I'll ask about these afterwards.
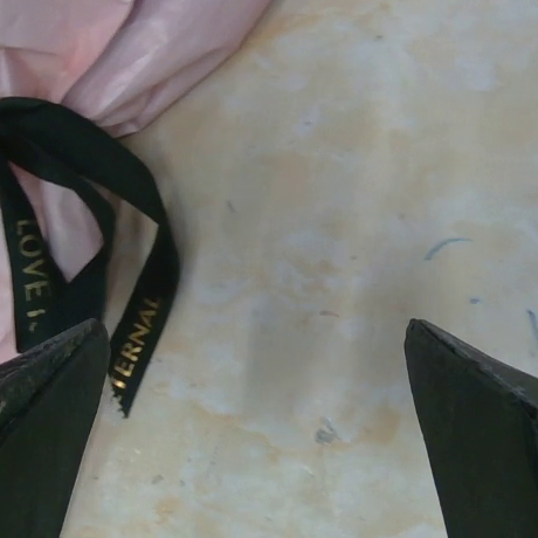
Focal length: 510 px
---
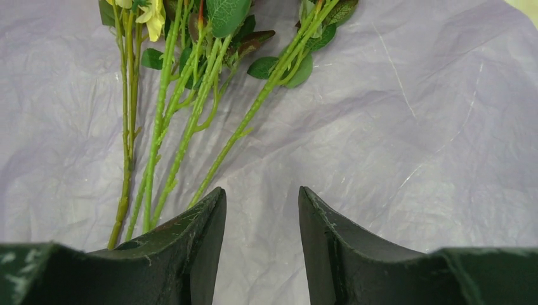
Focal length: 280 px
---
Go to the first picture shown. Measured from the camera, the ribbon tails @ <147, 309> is 0.26 metres away.
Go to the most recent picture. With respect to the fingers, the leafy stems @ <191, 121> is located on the left.
